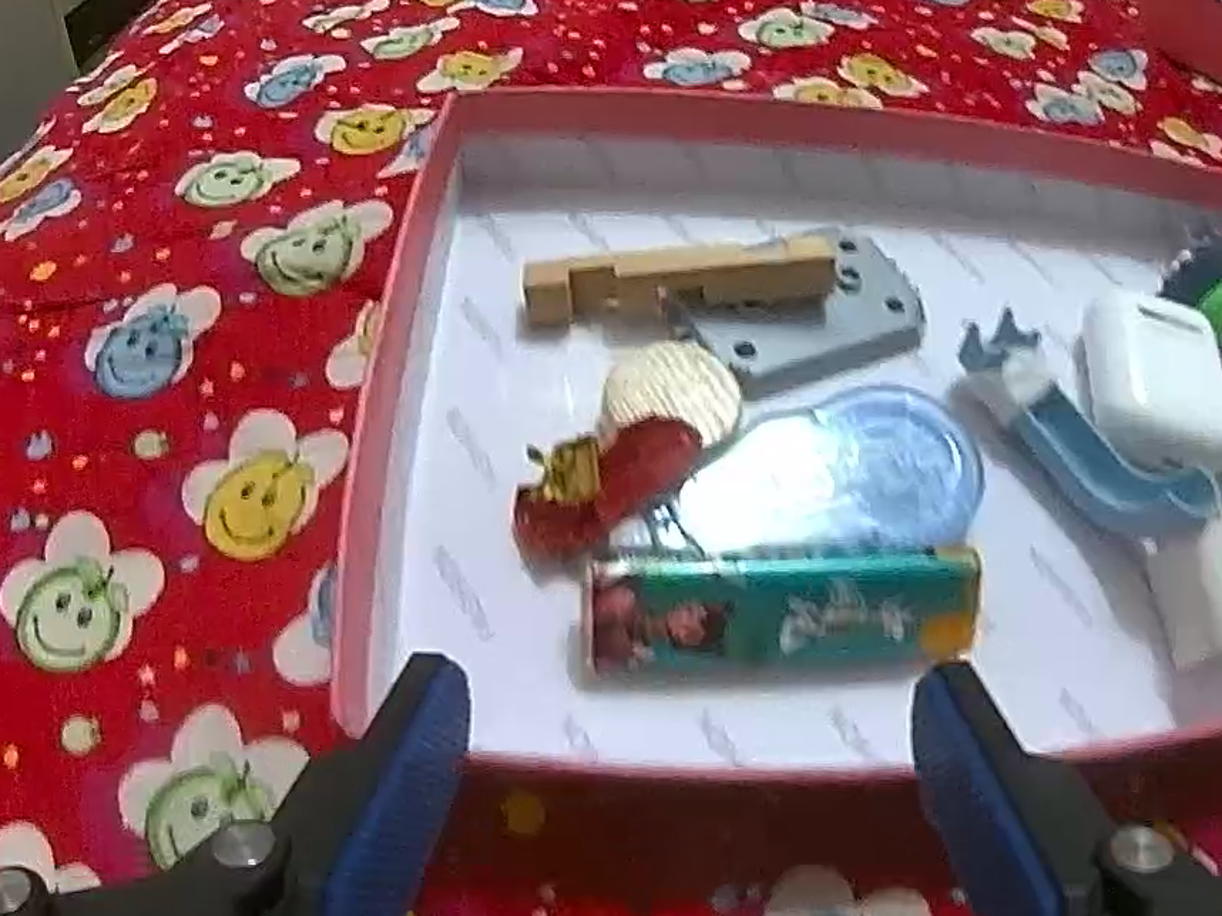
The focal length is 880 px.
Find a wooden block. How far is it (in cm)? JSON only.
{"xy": [795, 268], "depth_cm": 20.7}
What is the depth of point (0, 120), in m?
0.960
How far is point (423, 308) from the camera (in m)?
0.200
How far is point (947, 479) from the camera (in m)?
0.188
